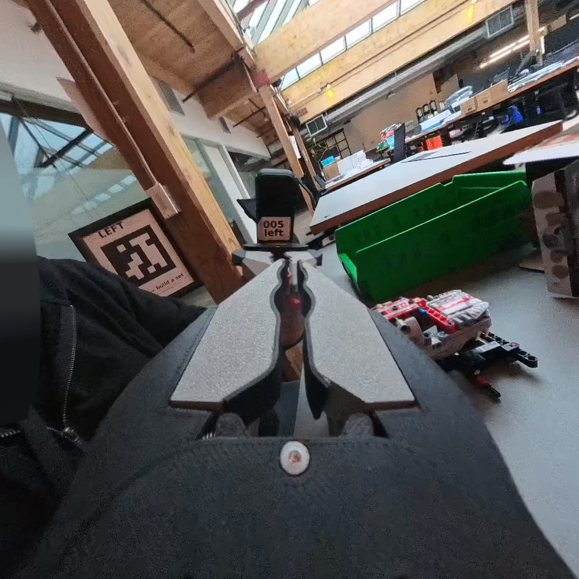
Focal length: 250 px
Find the depth of the surface at (530,42).
A. 4838 mm
B. 15964 mm
C. 29000 mm
D. 8788 mm
Answer: A. 4838 mm
Is the surface at (328,297) located more distant from the camera compared to the table near (543,407)?
A. Yes
B. No
Answer: B. No
If you stretched a string from the table near (543,407) straight to the green bin near (431,223), how long would it be?
A. 1083 mm
B. 413 mm
C. 255 mm
D. 669 mm
Answer: C. 255 mm
What's the depth of the surface at (172,328) in this frame?
A. 285 mm
B. 677 mm
C. 439 mm
Answer: C. 439 mm
